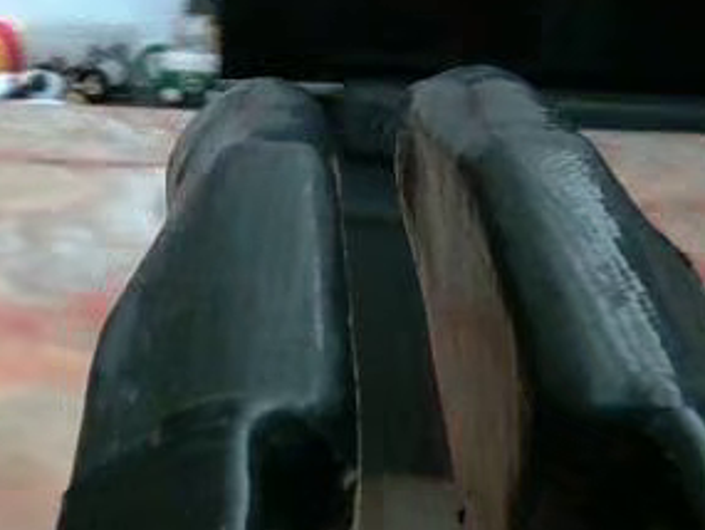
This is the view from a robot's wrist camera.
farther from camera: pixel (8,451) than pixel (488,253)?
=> Yes.
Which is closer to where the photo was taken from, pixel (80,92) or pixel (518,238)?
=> Pixel (518,238).
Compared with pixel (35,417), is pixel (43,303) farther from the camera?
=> Yes.
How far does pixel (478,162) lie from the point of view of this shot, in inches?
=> 3.0in.
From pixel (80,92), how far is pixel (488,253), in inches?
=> 52.3in.
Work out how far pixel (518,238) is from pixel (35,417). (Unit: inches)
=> 15.8in.
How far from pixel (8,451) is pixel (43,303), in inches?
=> 5.2in.
